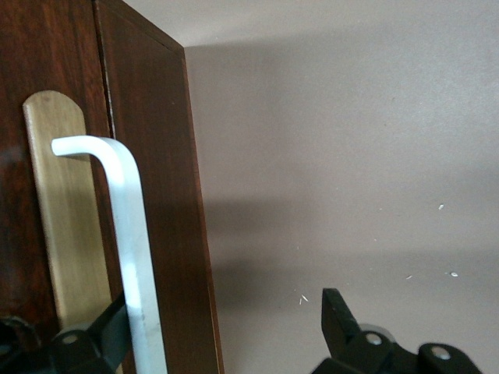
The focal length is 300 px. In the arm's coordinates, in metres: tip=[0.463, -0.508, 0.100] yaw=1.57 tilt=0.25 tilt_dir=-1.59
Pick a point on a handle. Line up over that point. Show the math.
Handle: at (129, 234)
Spot straight below the gripper: (270, 249)
Gap right in the image ≈ -0.027 m
Gap up in the image ≈ 0.049 m
Image right, in the arm's axes = (cos(yaw), sin(yaw)) = (cos(1.57), sin(1.57)) = (0.001, 1.000)
Image up, in the arm's axes = (-sin(yaw), cos(yaw)) = (-1.000, 0.001)
Move = gap right · image right + gap up · image up = -0.027 · (0.001, 1.000) + 0.049 · (-1.000, 0.001) = (-0.049, -0.027) m
Goal = tip + move = (0.463, -0.508) + (-0.049, -0.027) = (0.414, -0.535) m
Length of the move = √((-0.049)² + (-0.027)²) = 0.056 m
Lined up before the move (within 0.02 m)? 0.056 ≥ 0.02, so no
